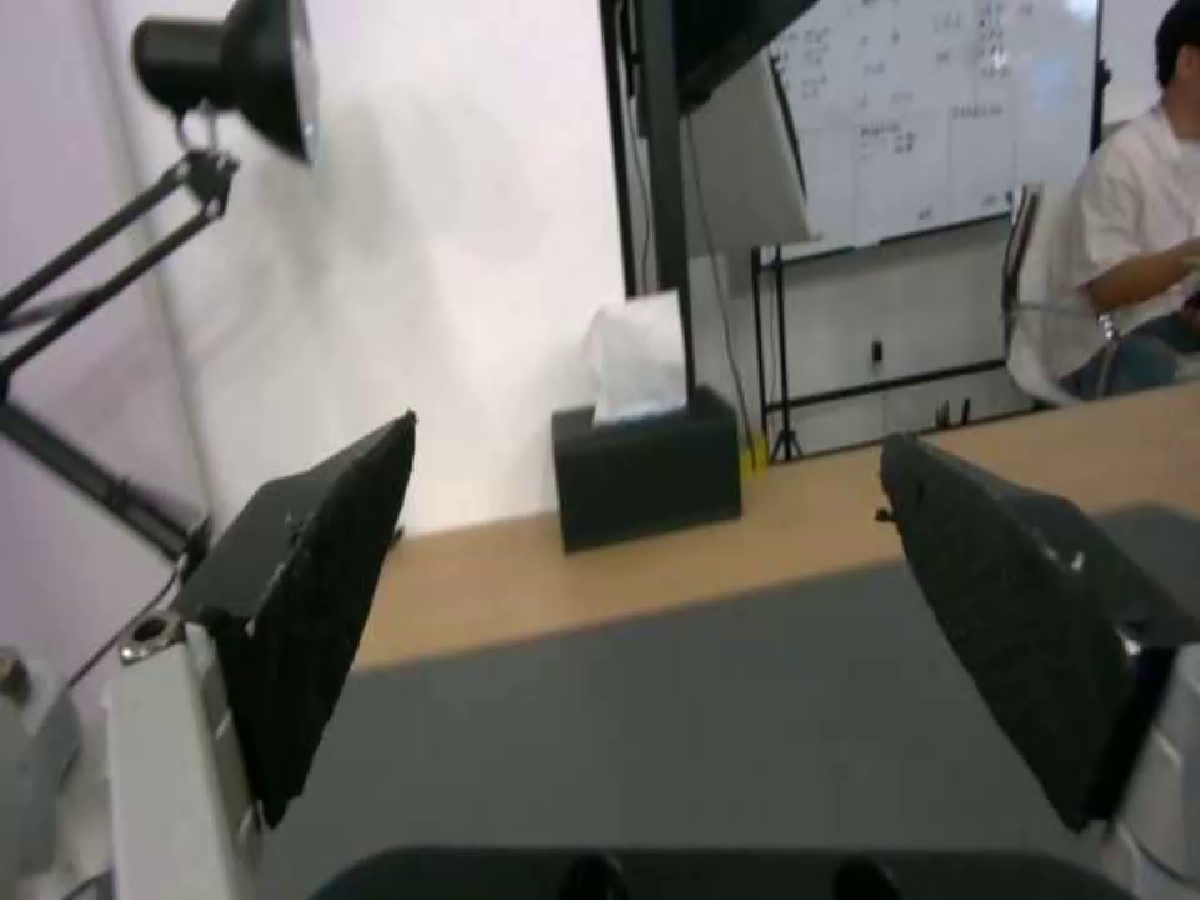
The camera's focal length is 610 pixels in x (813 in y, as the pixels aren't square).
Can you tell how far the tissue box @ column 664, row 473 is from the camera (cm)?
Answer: approximately 66.0 centimeters
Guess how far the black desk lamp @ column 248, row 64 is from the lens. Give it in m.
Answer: approximately 0.501 meters
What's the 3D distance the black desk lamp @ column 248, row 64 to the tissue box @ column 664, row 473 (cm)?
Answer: approximately 47.3 centimeters
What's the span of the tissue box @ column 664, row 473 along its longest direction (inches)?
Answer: approximately 7.7 inches
